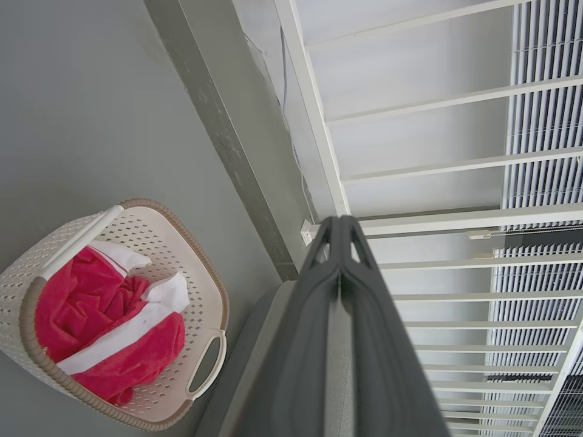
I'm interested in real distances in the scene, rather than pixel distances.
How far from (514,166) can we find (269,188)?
0.699 m

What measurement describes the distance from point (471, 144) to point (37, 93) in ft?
3.579

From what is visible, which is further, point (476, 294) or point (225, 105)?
point (476, 294)

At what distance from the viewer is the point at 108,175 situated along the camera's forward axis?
0.518 m

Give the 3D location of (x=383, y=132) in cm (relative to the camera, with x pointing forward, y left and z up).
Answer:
(100.9, -32.1, 30.4)

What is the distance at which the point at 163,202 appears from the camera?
24.31 inches

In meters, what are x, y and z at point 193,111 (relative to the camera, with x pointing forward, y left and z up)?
(0.713, 0.225, 0.247)

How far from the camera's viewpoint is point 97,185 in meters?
0.501

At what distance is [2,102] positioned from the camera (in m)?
0.393

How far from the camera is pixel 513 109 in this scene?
675 mm

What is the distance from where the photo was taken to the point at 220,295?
0.548 meters

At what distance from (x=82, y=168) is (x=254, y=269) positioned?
51.1cm

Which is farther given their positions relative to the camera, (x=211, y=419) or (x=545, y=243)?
(x=545, y=243)

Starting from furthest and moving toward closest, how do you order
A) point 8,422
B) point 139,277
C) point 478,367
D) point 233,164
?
1. point 478,367
2. point 233,164
3. point 139,277
4. point 8,422

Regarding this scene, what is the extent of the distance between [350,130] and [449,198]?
0.450m

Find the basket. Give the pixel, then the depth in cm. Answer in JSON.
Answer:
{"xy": [105, 316], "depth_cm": 41.8}

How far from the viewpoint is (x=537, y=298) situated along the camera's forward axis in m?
0.976

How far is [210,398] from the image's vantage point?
0.650 metres
